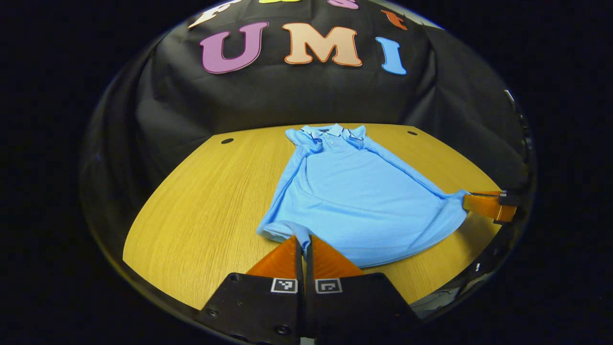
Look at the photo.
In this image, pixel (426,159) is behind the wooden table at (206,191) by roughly 8.9 cm.
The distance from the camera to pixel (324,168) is 33.5 cm.
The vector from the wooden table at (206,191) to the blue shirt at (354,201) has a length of 29.7 cm.
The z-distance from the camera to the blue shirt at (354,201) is 24.7 cm.
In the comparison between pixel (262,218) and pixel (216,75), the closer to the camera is pixel (262,218).
